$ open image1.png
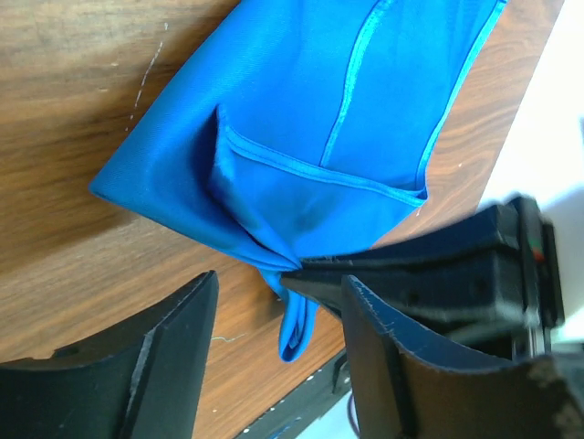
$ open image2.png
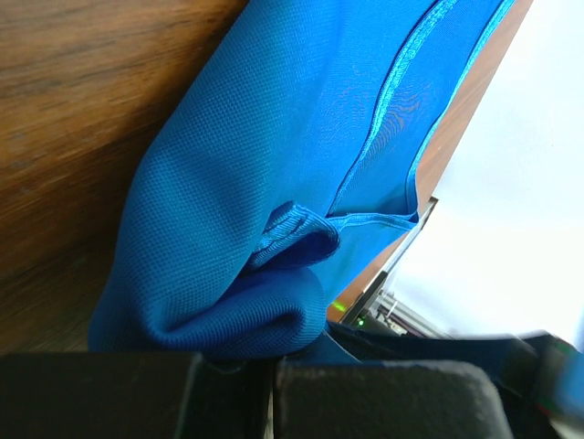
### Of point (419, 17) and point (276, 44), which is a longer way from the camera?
Point (419, 17)

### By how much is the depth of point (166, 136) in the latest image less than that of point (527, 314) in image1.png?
6.8 cm

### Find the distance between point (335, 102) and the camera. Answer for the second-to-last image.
About 21.9 cm

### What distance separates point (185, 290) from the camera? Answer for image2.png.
About 6.6 cm

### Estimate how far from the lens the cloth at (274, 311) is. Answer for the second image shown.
About 7.4 cm

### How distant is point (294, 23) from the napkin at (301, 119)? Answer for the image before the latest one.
About 5.2 cm

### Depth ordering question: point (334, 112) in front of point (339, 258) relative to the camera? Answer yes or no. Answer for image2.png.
Yes

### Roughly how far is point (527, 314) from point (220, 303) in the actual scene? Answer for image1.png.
About 17.4 cm

